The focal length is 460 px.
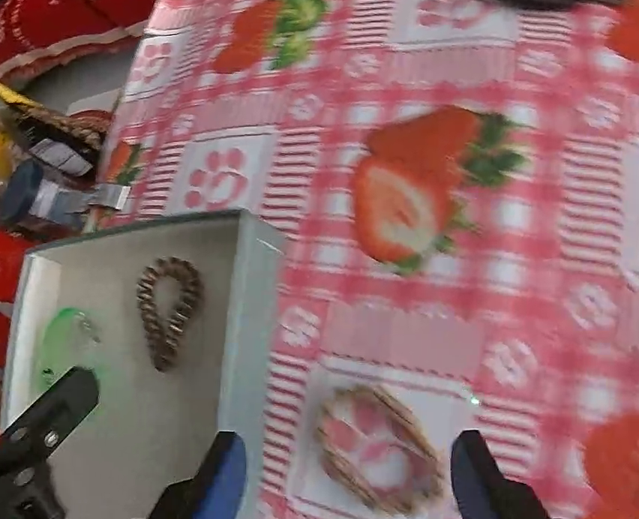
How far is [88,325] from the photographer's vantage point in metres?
0.270

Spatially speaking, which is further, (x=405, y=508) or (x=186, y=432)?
(x=186, y=432)

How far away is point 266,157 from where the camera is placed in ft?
0.845

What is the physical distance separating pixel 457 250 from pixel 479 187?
0.105 feet

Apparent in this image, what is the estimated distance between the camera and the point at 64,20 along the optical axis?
3.914 ft

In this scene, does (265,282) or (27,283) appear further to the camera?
(27,283)

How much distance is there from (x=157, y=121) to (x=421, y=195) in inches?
8.62

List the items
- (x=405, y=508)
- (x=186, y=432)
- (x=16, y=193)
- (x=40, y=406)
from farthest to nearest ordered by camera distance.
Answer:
(x=16, y=193), (x=186, y=432), (x=405, y=508), (x=40, y=406)

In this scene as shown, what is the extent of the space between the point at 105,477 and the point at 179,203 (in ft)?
0.574

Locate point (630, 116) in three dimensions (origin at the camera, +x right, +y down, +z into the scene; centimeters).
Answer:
(14.3, -7.3, 17.4)

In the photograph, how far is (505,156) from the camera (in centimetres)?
19.5

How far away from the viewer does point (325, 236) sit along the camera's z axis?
22.4 cm

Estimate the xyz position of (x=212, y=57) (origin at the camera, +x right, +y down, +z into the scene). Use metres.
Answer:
(-0.080, -0.152, 0.315)

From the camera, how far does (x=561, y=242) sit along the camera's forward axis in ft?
0.568

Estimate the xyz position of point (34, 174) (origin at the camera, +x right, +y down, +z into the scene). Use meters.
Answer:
(-0.386, -0.128, 0.534)

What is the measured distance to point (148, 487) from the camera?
0.714ft

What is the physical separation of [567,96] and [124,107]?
0.332m

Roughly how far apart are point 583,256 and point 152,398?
22.5 centimetres

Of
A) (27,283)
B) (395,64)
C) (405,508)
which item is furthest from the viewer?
(27,283)

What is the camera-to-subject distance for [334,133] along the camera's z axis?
24.1cm

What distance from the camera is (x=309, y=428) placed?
0.646 feet

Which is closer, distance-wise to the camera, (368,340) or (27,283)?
(368,340)

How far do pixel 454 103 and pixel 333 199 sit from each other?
7.8 centimetres
